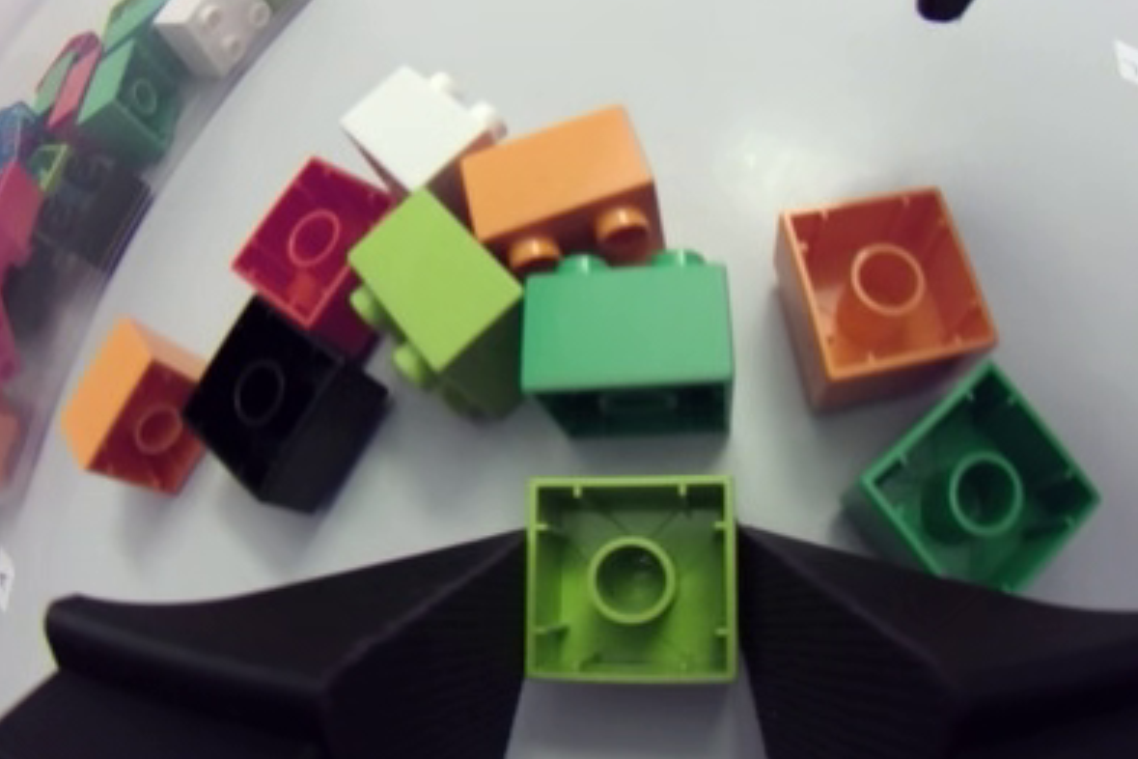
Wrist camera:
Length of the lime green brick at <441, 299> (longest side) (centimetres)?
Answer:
4 cm
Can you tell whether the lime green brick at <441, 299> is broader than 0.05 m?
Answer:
No
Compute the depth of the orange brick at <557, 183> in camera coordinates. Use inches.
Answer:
4 in
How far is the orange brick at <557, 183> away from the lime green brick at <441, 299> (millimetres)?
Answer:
28 mm
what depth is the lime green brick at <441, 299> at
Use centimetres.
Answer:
10 cm
